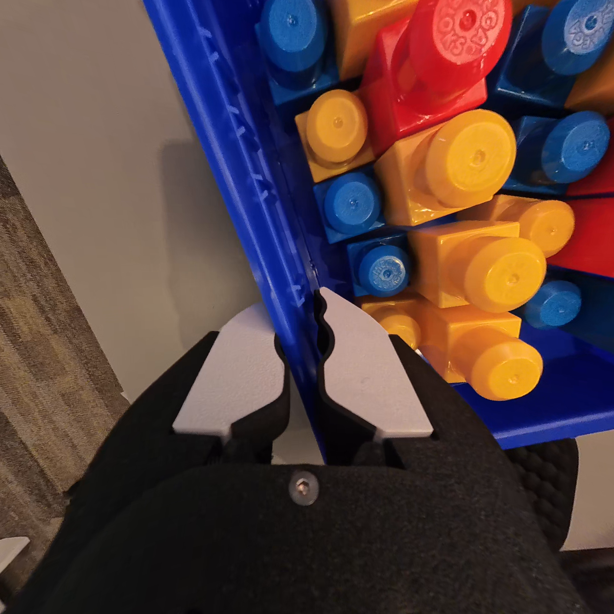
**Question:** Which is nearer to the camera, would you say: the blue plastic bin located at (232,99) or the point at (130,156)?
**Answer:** The blue plastic bin located at (232,99).

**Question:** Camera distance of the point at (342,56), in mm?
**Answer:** 106 mm.

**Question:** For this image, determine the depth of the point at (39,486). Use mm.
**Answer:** 1334 mm.

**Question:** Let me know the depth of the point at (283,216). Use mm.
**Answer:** 137 mm.

